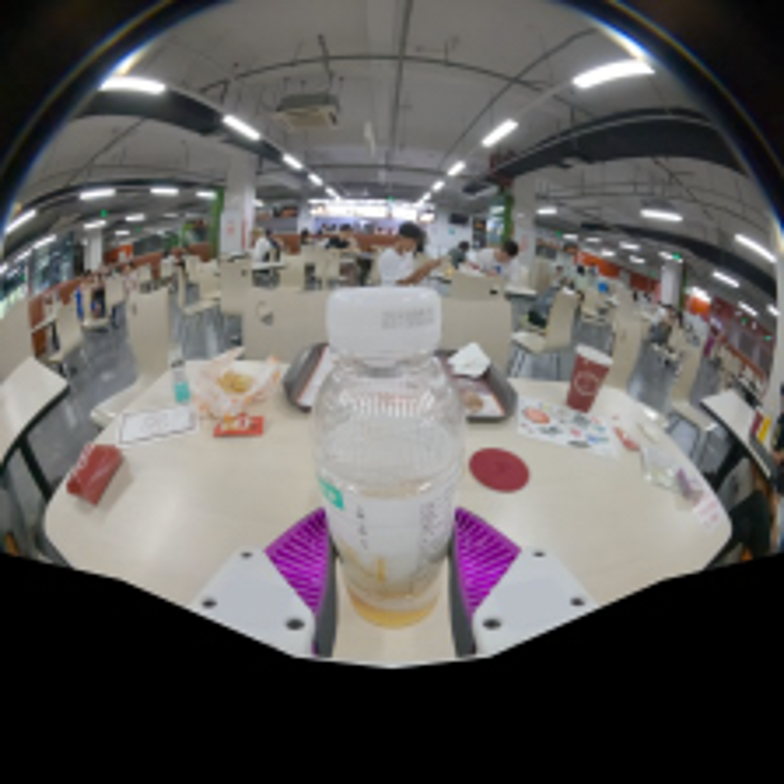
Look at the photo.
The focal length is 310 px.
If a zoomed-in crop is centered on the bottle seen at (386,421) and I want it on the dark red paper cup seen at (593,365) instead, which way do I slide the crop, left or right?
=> Right.
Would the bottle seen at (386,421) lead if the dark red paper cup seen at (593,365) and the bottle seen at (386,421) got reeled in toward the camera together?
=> Yes.
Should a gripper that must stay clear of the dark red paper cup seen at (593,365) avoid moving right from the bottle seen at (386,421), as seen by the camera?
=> Yes.
